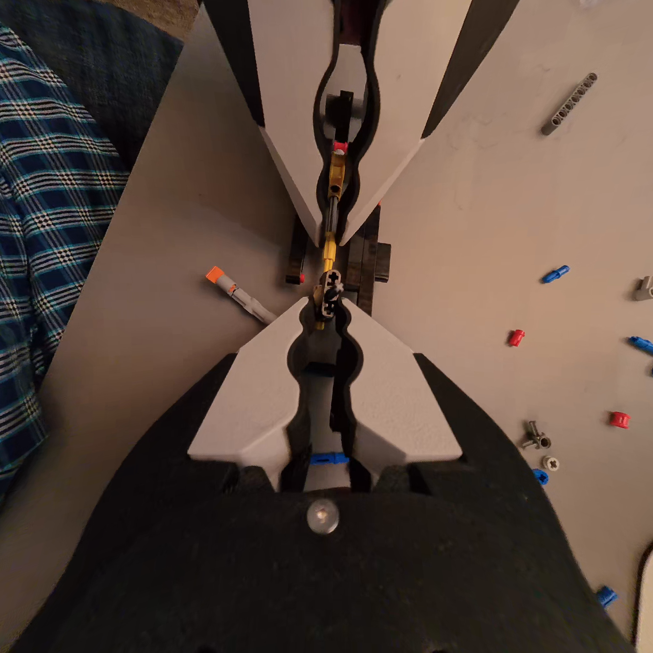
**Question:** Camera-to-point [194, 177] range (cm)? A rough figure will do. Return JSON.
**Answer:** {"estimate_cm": 17}

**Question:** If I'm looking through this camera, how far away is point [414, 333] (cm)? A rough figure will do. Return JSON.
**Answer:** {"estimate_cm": 17}

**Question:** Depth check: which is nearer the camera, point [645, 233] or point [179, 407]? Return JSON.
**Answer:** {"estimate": "point [179, 407]"}

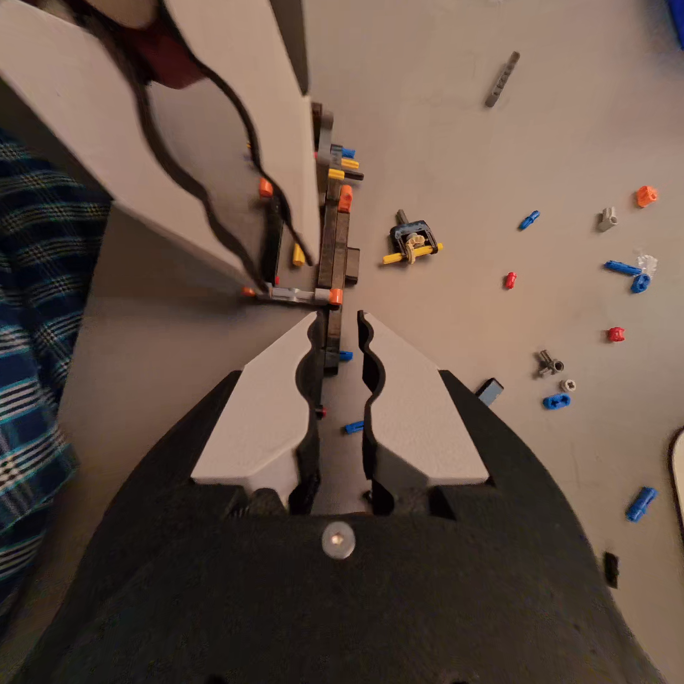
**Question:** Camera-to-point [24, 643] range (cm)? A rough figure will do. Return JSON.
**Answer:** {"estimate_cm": 12}

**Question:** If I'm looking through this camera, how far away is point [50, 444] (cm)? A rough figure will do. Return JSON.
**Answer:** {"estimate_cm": 11}

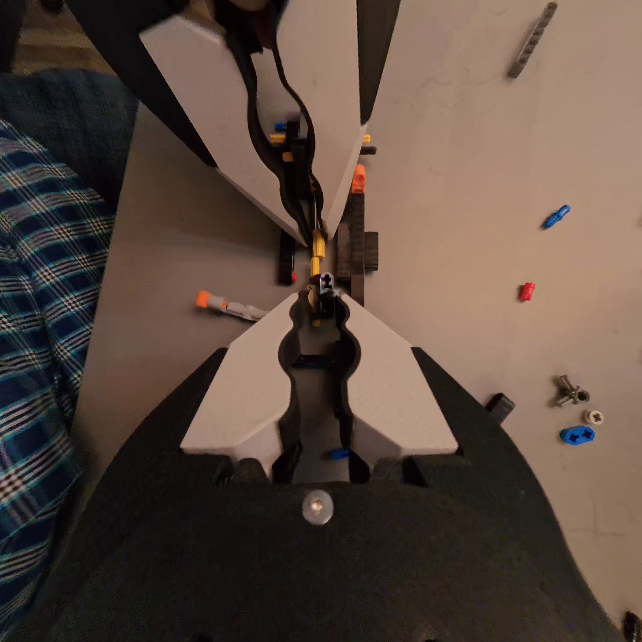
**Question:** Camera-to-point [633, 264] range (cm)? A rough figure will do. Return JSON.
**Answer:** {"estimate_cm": 16}

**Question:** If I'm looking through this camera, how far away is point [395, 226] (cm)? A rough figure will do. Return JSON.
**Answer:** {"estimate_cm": 17}

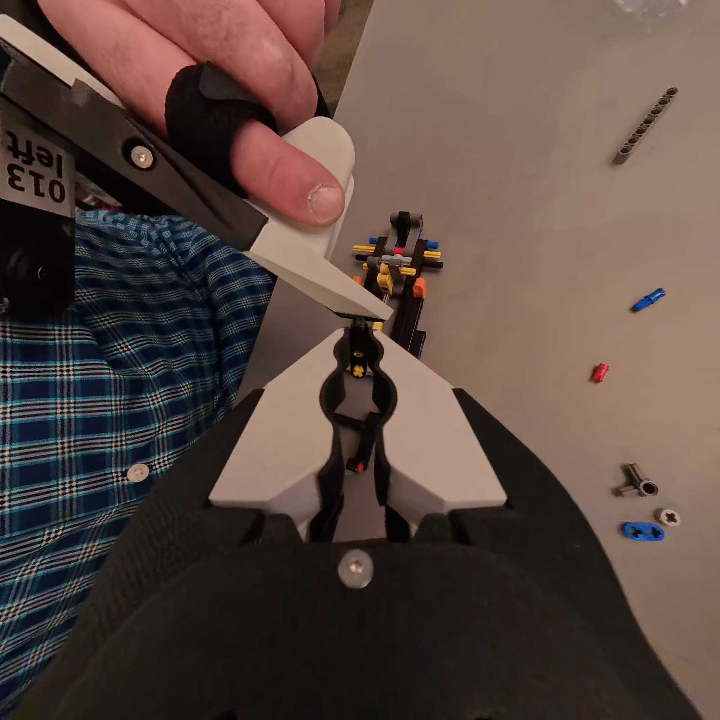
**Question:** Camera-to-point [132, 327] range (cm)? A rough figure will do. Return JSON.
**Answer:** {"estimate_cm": 20}

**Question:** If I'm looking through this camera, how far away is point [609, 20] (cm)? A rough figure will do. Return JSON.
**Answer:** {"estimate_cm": 24}

